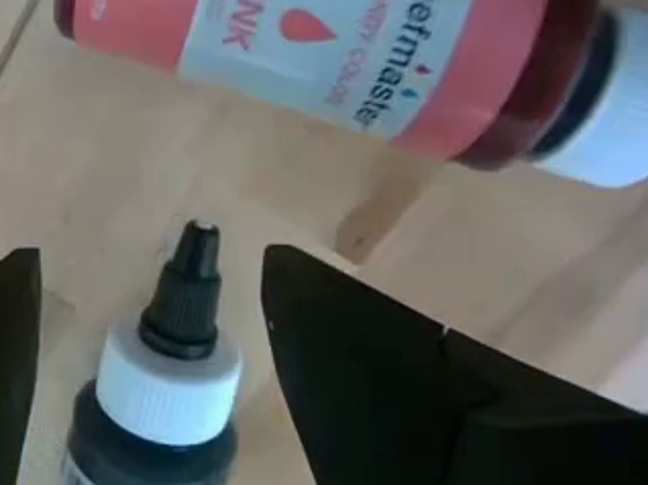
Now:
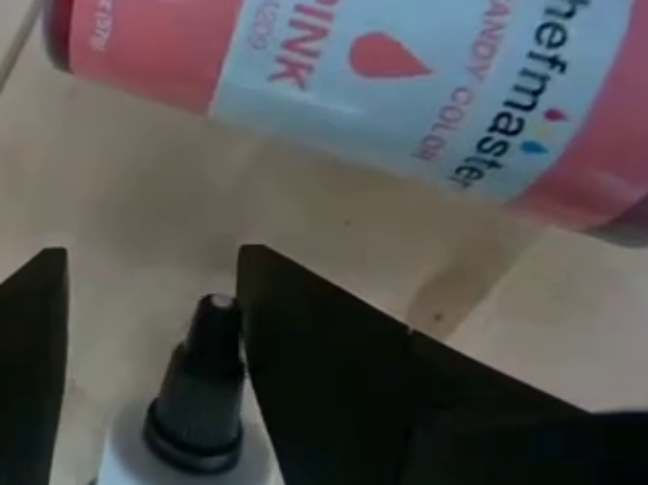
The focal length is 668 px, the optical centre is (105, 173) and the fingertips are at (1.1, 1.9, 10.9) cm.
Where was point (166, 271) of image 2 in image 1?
[146, 200]
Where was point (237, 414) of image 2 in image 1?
[213, 313]
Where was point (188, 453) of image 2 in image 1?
[175, 344]
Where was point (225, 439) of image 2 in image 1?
[204, 332]
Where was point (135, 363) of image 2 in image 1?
[129, 275]
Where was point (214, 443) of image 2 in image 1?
[197, 335]
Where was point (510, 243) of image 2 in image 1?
[407, 175]
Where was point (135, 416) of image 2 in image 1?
[131, 318]
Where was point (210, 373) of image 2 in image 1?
[194, 279]
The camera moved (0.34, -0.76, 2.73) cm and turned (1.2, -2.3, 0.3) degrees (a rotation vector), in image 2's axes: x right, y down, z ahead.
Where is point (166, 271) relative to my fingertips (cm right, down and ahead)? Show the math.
In image 1: (146, 200)
Lens distortion: small
Without the rotation = (146, 200) rotated by (-1.2, 2.3, -0.3) degrees = (173, 214)
Parallax in y = 214 - 271 = -57 px
Pixels from centre = 214 - 173 = 41 px
Depth = (focal length × move down - pixels from centre × move ahead) / parallax = (668 × (-0.76) - 41 × 2.73) / (-57) = (-507.68 - 111.93) / (-57) = -619.61 / (-57) = 10.9 cm
Right of the camera = (x - centre x) × depth / focal length = (166 - 105) × 10.9 / 668 = 1.0 cm
Down from the camera = (y - centre y) × depth / focal length = (271 - 173) × 10.9 / 668 = 1.6 cm
Offset = (right, down, depth) - fingertips = (1.0, 1.6, 10.9) - (1.1, 1.9, 10.9) = (-0.1, -0.3, 0.0) cm
Between the fingers? yes
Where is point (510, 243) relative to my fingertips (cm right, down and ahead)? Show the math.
In image 1: (407, 175)
Lens distortion: small
Without the rotation = (407, 175) rotated by (-1.2, 2.3, -0.3) degrees = (440, 187)
Parallax in x = 440 - 510 = -70 px
Pixels from centre = 440 - 105 = 335 px
Depth = (focal length × move right - pixels from centre × move ahead) / parallax = (668 × 0.34 - 335 × 2.73) / (-70) = (227.12 - 914.55) / (-70) = -687.43 / (-70) = 9.8 cm
Right of the camera = (x - centre x) × depth / focal length = (510 - 105) × 9.8 / 668 = 5.9 cm
Down from the camera = (y - centre y) × depth / focal length = (243 - 173) × 9.8 / 668 = 1.0 cm
Offset = (right, down, depth) - fingertips = (5.9, 1.0, 9.8) - (1.1, 1.9, 10.9) = (4.8, -0.9, -1.1) cm
Between the fingers? maybe
